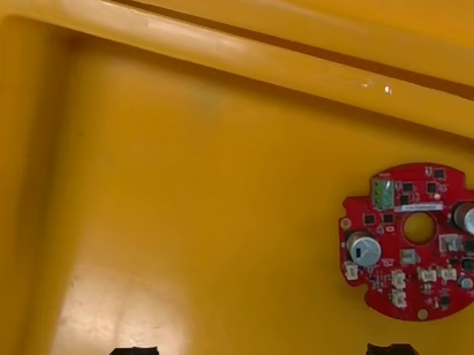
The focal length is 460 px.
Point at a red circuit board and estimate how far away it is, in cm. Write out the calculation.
Location: (446, 271)
Edge pixels: (417, 163), (424, 320)
Apparent size = √((424 - 417)² + (320 - 163)²) = 157 px
Real size ≈ 9.0 cm
Distance from the camera = focal length · real size / apparent size = 460 · 9.0 / 157 = 26.4 cm
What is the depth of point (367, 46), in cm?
18.2
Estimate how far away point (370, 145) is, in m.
0.255
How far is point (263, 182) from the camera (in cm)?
26.0
